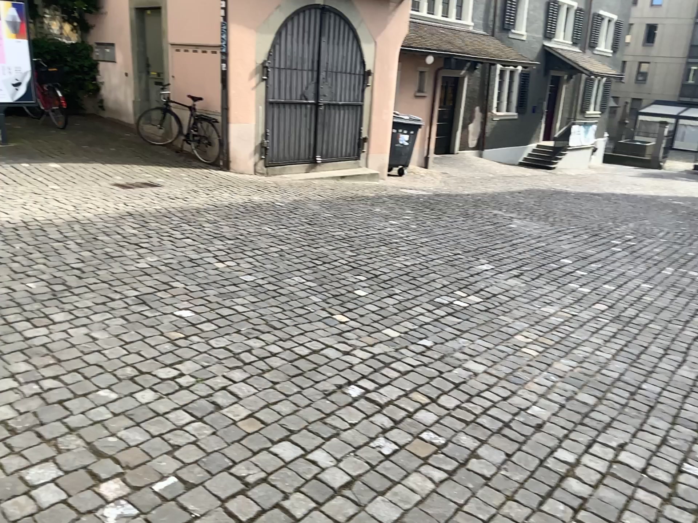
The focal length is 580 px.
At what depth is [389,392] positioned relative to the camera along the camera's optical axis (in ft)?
9.11

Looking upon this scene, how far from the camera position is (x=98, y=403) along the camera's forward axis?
240 centimetres

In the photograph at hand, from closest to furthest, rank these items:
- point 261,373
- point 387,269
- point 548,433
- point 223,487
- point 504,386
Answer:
point 223,487
point 548,433
point 261,373
point 504,386
point 387,269

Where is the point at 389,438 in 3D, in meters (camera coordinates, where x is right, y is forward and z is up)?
(0.19, 2.40, -0.73)

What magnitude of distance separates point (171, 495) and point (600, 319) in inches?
136

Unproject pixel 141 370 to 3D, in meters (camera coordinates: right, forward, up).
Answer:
(-0.94, 2.69, -0.51)

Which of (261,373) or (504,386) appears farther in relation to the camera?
(504,386)

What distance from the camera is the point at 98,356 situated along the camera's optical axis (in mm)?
2775

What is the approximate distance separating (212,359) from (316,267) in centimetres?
193

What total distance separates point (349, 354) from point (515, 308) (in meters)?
1.72

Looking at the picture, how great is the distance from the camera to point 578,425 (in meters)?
2.71

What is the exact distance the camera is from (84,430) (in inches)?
87.4

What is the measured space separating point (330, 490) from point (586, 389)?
5.59 feet

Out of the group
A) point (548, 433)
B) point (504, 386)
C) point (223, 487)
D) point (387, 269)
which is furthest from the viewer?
point (387, 269)

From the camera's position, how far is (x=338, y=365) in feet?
9.86

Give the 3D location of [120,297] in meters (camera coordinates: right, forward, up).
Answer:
(-1.36, 3.53, -0.21)

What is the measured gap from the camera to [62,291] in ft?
11.5

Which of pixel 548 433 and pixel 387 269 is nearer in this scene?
pixel 548 433

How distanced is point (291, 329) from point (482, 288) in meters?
1.94

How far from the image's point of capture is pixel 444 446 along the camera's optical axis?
94.3 inches

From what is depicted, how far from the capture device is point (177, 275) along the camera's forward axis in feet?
13.3

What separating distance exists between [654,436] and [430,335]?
132cm

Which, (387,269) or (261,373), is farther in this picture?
(387,269)
